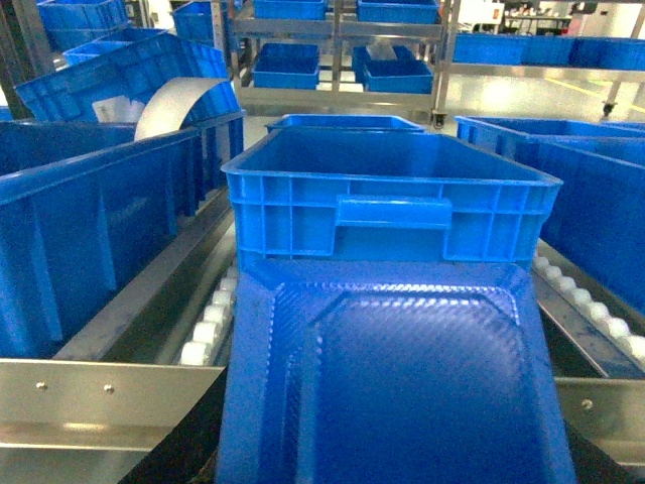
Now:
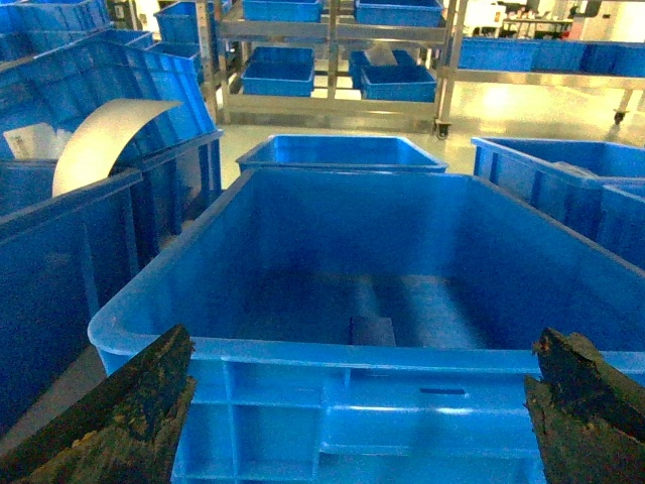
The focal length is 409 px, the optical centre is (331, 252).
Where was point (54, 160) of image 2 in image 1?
[132, 123]
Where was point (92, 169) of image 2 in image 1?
[167, 123]
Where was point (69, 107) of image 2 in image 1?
[142, 84]
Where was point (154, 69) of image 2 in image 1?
[198, 56]
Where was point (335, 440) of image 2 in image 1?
[342, 217]
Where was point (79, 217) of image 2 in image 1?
[166, 152]
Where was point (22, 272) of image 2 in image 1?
[142, 179]
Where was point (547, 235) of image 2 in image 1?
[482, 159]
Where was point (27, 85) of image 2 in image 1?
[113, 67]
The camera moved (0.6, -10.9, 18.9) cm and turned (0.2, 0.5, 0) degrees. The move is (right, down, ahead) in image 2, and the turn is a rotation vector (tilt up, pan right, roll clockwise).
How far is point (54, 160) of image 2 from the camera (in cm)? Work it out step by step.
Same point in image 1: (132, 123)
Lens distortion: small
With the camera's turn undone = (132, 123) rotated by (-0.2, -0.5, 0) degrees = (128, 124)
Disparity in x = 128 - 54 = 74 px
Pixels from centre = 128 - 331 = -203 px
Depth = (focal length × move right - pixels from centre × move ahead) / disparity = (409 × 0.6 - (-203) × 18.9) / 74 = (245.4 - (-3836.7)) / 74 = 4082.1 / 74 = 55.2 cm
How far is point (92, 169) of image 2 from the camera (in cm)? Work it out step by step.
Same point in image 1: (167, 123)
Lens distortion: small
With the camera's turn undone = (167, 123) rotated by (-0.2, -0.5, 0) degrees = (163, 124)
Disparity in x = 163 - 92 = 71 px
Pixels from centre = 163 - 331 = -168 px
Depth = (focal length × move right - pixels from centre × move ahead) / disparity = (409 × 0.6 - (-168) × 18.9) / 71 = (245.4 - (-3175.2)) / 71 = 3420.6 / 71 = 48.2 cm
